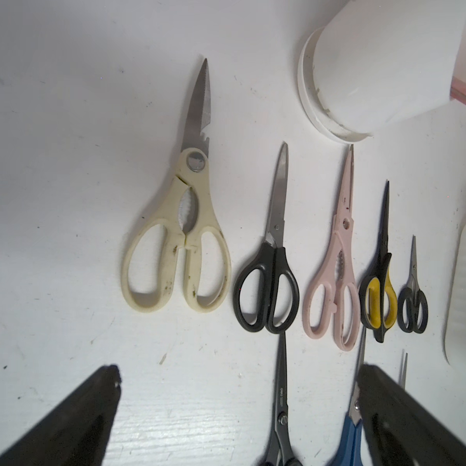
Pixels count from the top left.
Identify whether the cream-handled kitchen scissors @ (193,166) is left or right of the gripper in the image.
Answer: For the cream-handled kitchen scissors @ (193,166), it's left.
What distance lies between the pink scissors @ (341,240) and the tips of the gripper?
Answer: approx 21.7 centimeters
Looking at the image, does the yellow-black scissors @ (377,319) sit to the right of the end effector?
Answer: yep
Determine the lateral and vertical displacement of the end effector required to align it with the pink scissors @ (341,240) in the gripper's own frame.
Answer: The gripper should go 10.8 centimeters right and 4.8 centimeters down.
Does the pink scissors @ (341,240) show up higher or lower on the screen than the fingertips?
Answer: The pink scissors @ (341,240) is higher in the image.
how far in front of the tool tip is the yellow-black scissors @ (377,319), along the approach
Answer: 15.6 centimeters in the pointing direction.
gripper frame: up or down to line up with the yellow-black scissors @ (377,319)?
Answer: Shift down.
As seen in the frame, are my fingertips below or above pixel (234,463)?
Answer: In the frame, the fingertips are above pixel (234,463).
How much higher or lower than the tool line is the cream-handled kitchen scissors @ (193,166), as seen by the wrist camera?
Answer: It's 3.6 centimeters up.
